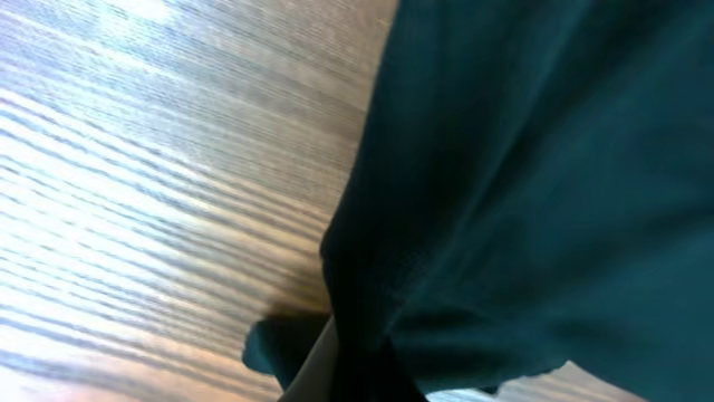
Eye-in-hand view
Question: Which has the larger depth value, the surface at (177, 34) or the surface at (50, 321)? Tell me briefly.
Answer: That's the surface at (50, 321).

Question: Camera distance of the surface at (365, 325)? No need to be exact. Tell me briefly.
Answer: Maybe 8 cm.

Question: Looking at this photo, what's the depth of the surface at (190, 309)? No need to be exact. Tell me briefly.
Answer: Its depth is about 17 cm.

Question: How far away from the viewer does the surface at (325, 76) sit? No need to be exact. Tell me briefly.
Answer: Looks like 15 cm.

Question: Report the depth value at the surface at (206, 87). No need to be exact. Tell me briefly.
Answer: 14 cm, roughly.

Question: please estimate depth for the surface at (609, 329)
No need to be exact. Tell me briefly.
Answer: The depth is 22 cm.

